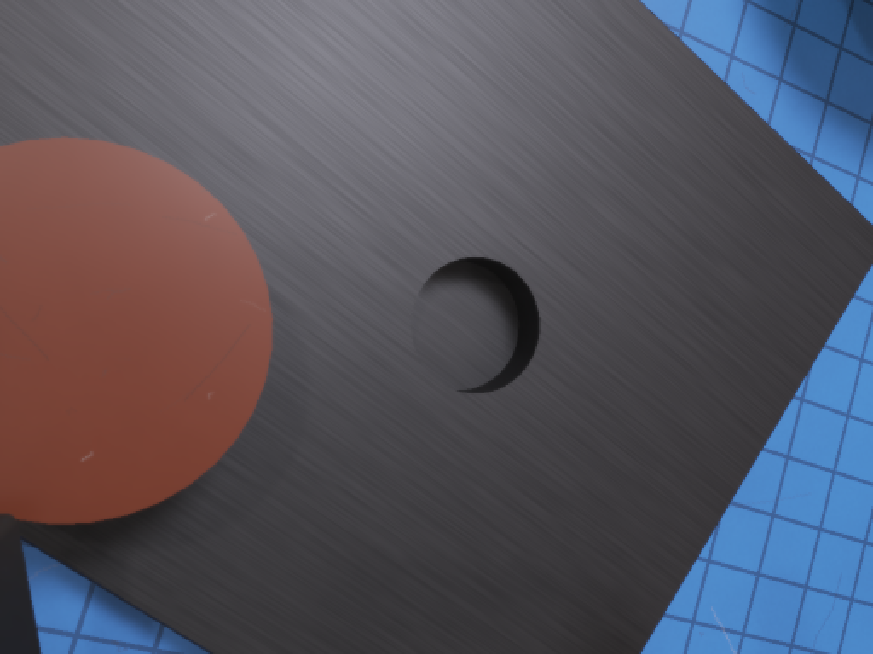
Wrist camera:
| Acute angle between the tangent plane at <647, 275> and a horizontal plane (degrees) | 0 degrees |
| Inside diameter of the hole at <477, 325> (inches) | 0.9 inches |
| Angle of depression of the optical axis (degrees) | 72 degrees |
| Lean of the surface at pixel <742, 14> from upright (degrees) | 90 degrees |
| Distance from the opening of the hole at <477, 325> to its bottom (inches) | 0.4 inches |
